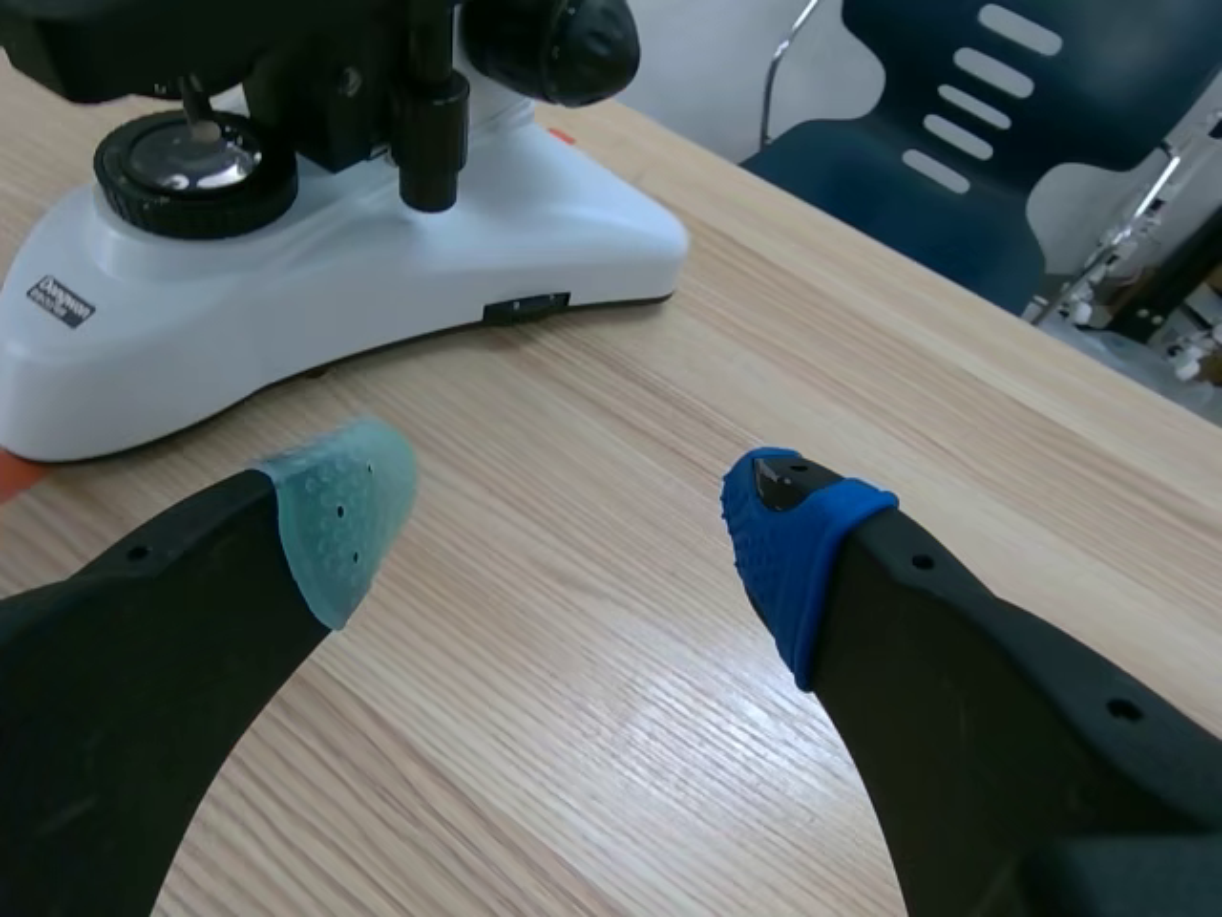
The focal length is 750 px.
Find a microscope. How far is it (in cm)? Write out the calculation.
Location: (350, 190)
Opposite edges: (33, 231), (684, 231)
Size in pixels = 684 - 33 = 651 px
Real size ≈ 26.4 cm
Distance = focal length · real size / size in pixels = 750 · 26.4 / 651 = 30.4 cm
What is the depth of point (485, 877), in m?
0.226
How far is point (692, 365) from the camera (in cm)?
37.5
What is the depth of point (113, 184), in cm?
24.8
